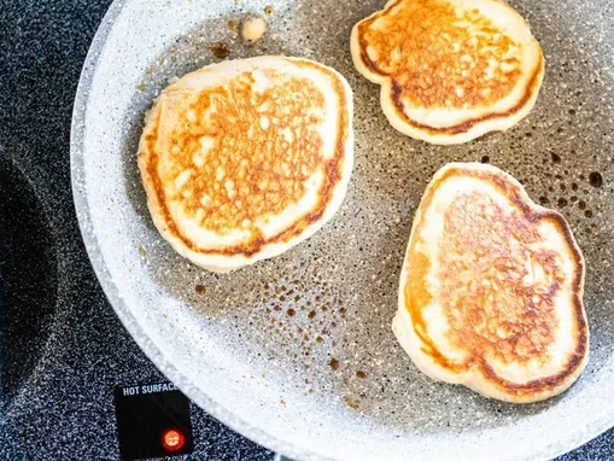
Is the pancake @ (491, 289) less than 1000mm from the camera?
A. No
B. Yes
B
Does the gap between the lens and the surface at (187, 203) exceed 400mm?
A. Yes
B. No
A
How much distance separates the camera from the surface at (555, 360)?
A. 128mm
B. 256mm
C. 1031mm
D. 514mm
D
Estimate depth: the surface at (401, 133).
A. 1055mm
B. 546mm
B
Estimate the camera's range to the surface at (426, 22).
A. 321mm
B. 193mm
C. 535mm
C
